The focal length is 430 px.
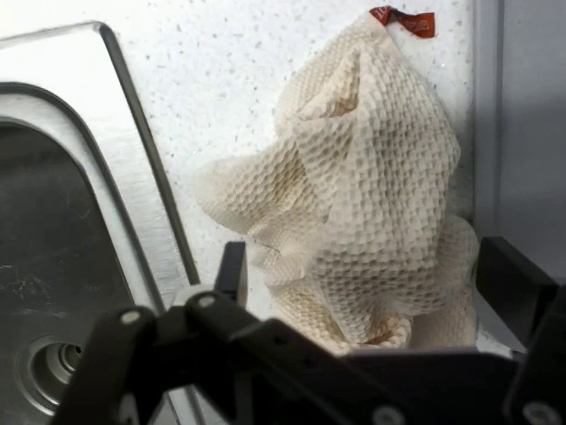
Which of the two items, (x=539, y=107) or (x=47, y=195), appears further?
(x=47, y=195)

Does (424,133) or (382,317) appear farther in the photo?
(382,317)

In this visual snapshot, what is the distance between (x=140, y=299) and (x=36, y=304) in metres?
0.22

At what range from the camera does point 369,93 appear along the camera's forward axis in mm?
184

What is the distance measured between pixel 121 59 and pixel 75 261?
0.839 ft

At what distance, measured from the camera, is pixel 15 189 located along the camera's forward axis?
1.311 feet

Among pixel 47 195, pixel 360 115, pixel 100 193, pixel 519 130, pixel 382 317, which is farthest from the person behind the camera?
pixel 47 195

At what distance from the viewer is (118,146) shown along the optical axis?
0.854 ft

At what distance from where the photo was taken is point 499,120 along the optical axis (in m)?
0.25

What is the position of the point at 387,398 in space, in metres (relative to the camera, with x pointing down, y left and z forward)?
(0.032, -0.018, 0.074)

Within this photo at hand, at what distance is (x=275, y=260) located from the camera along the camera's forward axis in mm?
278

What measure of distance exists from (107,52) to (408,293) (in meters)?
0.20

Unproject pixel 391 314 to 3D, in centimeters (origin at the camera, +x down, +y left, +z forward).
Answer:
(5.3, -5.6, 22.5)

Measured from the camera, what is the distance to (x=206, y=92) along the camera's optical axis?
250 millimetres

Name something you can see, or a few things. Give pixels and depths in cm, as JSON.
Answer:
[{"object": "cream towel", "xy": [390, 195], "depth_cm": 18.4}, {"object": "red tag", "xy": [416, 25], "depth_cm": 23.0}]

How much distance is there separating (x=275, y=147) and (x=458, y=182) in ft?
0.39

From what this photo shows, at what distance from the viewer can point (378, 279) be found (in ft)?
0.62

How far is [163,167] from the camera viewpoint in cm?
26.6
